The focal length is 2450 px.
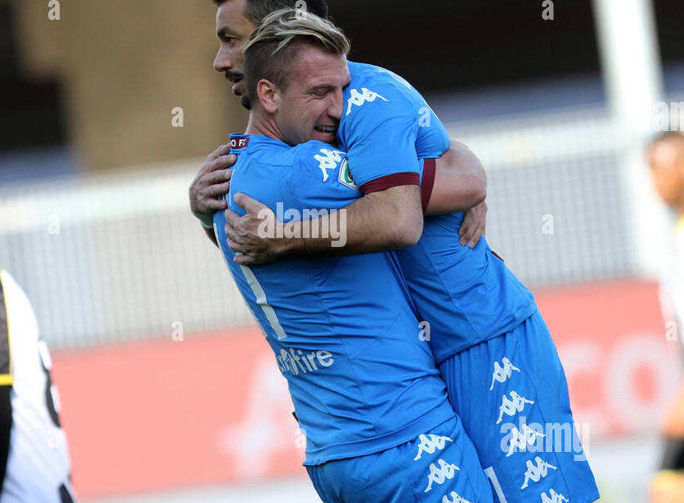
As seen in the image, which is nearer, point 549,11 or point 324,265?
point 324,265

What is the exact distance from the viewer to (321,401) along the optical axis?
5.87 meters

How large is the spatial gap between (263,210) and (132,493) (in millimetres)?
12636

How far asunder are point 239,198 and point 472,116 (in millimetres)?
31109

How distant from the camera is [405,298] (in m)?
5.97

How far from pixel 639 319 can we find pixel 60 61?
10878mm

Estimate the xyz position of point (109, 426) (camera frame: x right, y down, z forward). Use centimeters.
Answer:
(-172, 129, 1809)

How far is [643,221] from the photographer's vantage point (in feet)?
65.0

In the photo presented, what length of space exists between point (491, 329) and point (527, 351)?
4.9 inches

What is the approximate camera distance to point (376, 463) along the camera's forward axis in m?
5.71

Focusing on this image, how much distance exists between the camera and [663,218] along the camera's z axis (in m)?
19.8

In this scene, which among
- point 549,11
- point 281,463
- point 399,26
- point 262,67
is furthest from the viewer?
point 399,26

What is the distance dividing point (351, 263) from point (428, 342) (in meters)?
0.49

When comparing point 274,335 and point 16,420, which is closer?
point 274,335

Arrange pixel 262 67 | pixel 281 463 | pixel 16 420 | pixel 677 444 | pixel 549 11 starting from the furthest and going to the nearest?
pixel 281 463 > pixel 549 11 > pixel 677 444 > pixel 16 420 > pixel 262 67

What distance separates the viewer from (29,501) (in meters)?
7.98

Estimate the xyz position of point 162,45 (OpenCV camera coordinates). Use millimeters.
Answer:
(-1903, -2182, 26015)

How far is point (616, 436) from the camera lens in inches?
681

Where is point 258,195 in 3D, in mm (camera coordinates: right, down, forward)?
(-192, -128, 5612)

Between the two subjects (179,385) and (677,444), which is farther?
(179,385)

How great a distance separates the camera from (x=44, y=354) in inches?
328

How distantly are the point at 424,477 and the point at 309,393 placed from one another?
0.42 metres

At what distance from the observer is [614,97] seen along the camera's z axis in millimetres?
20656
